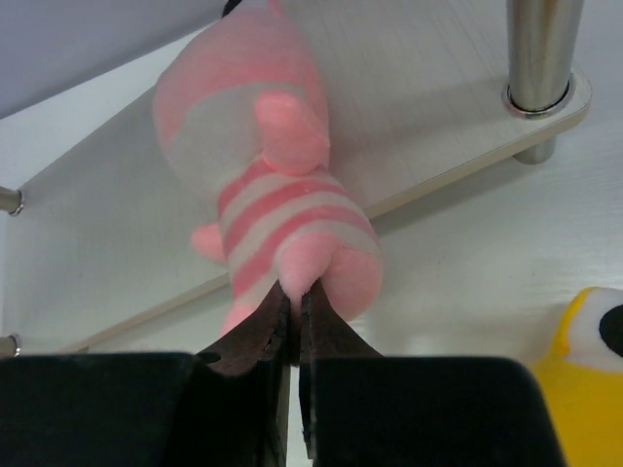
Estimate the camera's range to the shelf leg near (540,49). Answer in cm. about 15 centimeters
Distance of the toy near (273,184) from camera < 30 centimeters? yes
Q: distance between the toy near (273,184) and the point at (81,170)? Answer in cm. about 29 centimeters
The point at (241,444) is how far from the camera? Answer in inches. about 2 inches
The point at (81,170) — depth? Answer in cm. about 36 centimeters
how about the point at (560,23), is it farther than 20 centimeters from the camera no
